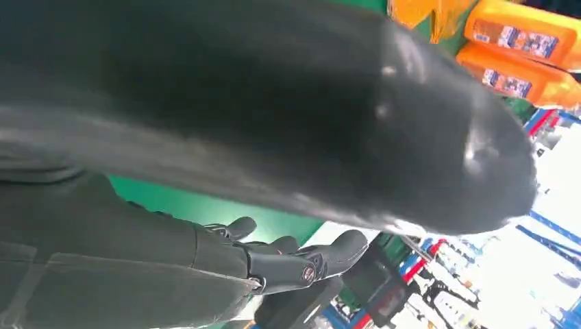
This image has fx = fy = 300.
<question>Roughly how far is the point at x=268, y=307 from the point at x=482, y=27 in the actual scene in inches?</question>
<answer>34.0 inches</answer>
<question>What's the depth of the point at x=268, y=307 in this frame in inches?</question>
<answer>31.5 inches</answer>
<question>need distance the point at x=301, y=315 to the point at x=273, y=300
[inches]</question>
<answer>3.4 inches</answer>
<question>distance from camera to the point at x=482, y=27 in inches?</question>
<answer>26.0 inches</answer>
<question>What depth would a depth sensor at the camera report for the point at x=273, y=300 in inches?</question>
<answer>31.5 inches</answer>
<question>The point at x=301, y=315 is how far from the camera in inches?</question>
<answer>30.2 inches</answer>
